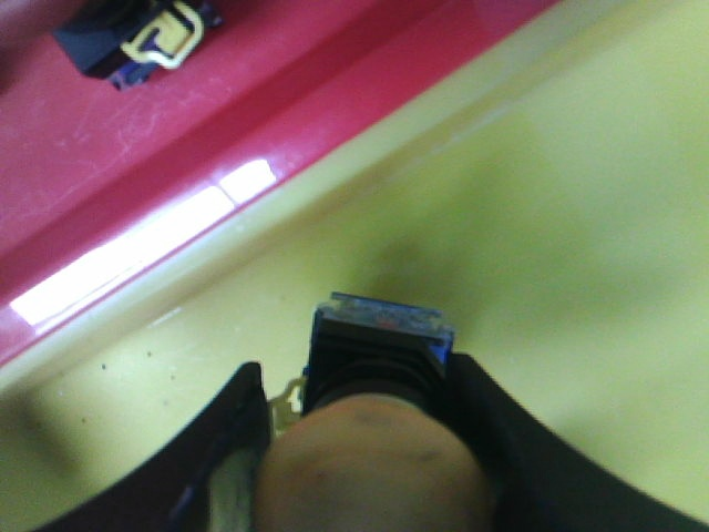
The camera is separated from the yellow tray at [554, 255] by 171 millimetres.
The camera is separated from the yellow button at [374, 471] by 76 millimetres.
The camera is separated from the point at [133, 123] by 155 millimetres.
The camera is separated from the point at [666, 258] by 173 millimetres.
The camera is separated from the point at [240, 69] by 153 millimetres.
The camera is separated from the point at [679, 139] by 165 millimetres.
